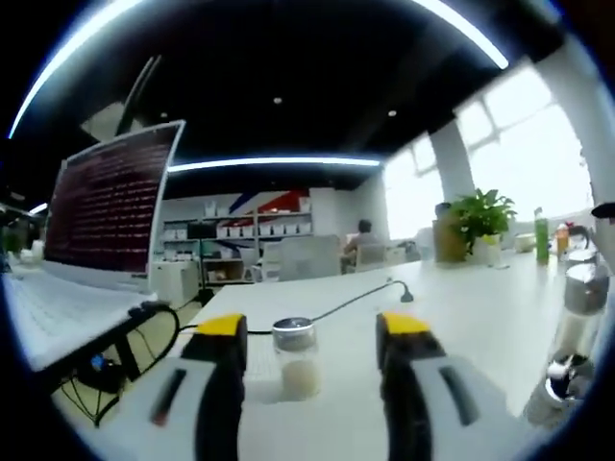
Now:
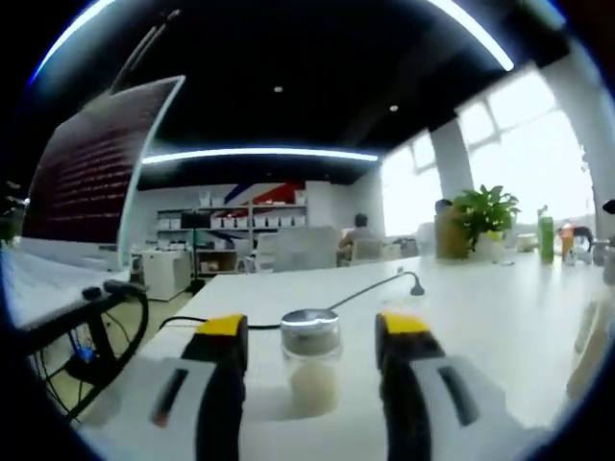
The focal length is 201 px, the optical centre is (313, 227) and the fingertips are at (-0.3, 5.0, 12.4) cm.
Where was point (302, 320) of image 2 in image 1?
[289, 326]
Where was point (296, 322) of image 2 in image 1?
[284, 328]
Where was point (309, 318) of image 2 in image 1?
[294, 325]
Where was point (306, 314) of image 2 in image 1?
[291, 322]
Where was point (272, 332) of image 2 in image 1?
[269, 337]
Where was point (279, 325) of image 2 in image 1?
[271, 330]
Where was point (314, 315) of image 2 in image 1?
[297, 323]
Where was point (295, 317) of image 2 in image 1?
[285, 324]
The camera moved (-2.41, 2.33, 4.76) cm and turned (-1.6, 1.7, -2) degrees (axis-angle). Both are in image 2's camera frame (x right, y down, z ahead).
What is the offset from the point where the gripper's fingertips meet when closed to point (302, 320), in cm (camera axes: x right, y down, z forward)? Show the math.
Same point in image 1: (289, 326)
Lens distortion: too large to triangulate
Depth ≈ 13.4 cm
Right of the camera ≈ -0.8 cm
Down from the camera ≈ 6.7 cm
From the fingertips = (right, down, depth) - fingertips = (-0.8, 6.7, 13.4) - (-0.3, 5.0, 12.4) = (-0.5, 1.7, 1.0) cm
If I closed now, would that point be between the fingertips? maybe
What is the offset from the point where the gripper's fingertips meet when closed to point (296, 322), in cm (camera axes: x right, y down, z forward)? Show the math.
Same point in image 1: (284, 328)
Lens distortion: too large to triangulate
Depth ≈ 13.1 cm
Right of the camera ≈ -1.2 cm
Down from the camera ≈ 6.7 cm
From the fingertips = (right, down, depth) - fingertips = (-1.2, 6.7, 13.1) - (-0.3, 5.0, 12.4) = (-0.9, 1.7, 0.7) cm
If I closed now, would that point be between the fingertips? maybe
